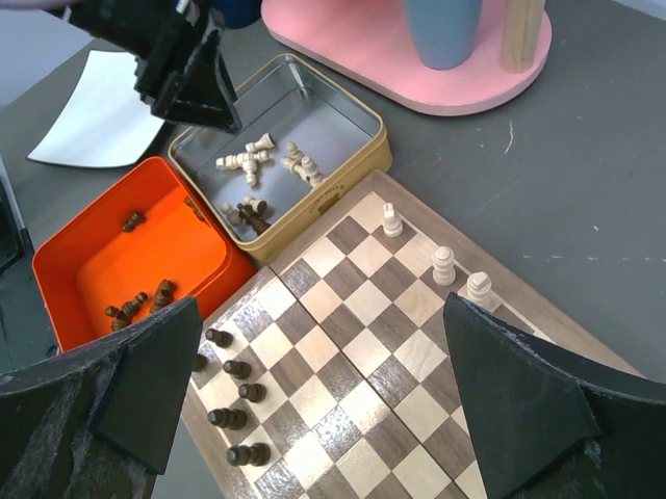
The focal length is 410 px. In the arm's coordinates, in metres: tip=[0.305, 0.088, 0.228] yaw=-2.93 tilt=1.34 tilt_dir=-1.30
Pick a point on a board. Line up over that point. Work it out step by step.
Board: pixel (336, 326)
Spot straight below the gripper: (387, 386)
Gap right in the picture ≈ -0.040 m
Gap up in the picture ≈ 0.049 m
Picture right, in the arm's axes = (cos(yaw), sin(yaw)) = (cos(-2.93), sin(-2.93)) = (-0.978, -0.210)
Picture up, in the arm's axes = (-sin(yaw), cos(yaw)) = (0.210, -0.978)
Move = gap right × picture right + gap up × picture up = -0.040 × (-0.978, -0.210) + 0.049 × (0.210, -0.978) = (0.049, -0.040) m
Goal = tip + move = (0.305, 0.088) + (0.049, -0.040) = (0.354, 0.048) m
Length of the move = √(0.049² + (-0.040)²) = 0.063 m
Lined up already (within 0.02 m)? 0.063 ≥ 0.02, so no
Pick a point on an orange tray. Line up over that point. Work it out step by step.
Orange tray: pixel (94, 265)
Spot straight below the gripper: (387, 386)
Gap right in the picture ≈ -0.344 m
Gap up in the picture ≈ 0.155 m
Picture right, in the arm's axes = (cos(yaw), sin(yaw)) = (cos(-2.93), sin(-2.93)) = (-0.978, -0.210)
Picture up, in the arm's axes = (-sin(yaw), cos(yaw)) = (0.210, -0.978)
Move = gap right × picture right + gap up × picture up = -0.344 × (-0.978, -0.210) + 0.155 × (0.210, -0.978) = (0.369, -0.079) m
Goal = tip + move = (0.305, 0.088) + (0.369, -0.079) = (0.674, 0.009) m
Length of the move = √(0.369² + (-0.079)²) = 0.377 m
Lined up already (within 0.02 m)? 0.377 ≥ 0.02, so no
